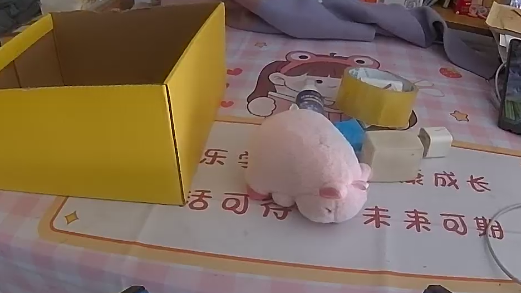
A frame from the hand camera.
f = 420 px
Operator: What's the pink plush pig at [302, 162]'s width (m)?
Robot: about 0.071 meters
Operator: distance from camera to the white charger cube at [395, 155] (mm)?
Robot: about 370 millimeters
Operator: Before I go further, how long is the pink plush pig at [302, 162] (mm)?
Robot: about 102 millimeters
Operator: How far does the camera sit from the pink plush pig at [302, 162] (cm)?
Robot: about 31.7 centimeters
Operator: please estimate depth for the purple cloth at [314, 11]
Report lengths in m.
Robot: about 0.631 meters
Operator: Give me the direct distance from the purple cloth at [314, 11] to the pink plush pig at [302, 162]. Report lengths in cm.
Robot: about 41.5 centimeters
